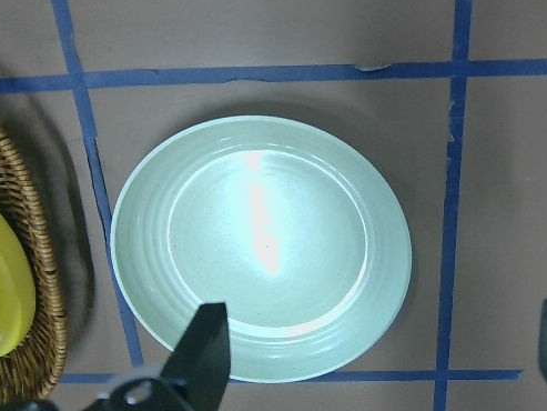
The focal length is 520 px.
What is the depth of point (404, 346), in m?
0.393
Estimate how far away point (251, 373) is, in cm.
37.6
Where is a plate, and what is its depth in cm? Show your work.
Pixel: (260, 216)
Endpoints: (124, 184), (399, 309)
Size in pixels = √((399 - 124)² + (309 - 184)²) = 302 px
True size ≈ 19.5 cm
Distance = focal length · true size / size in pixels = 520 · 19.5 / 302 = 33.6 cm
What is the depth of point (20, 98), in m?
0.327
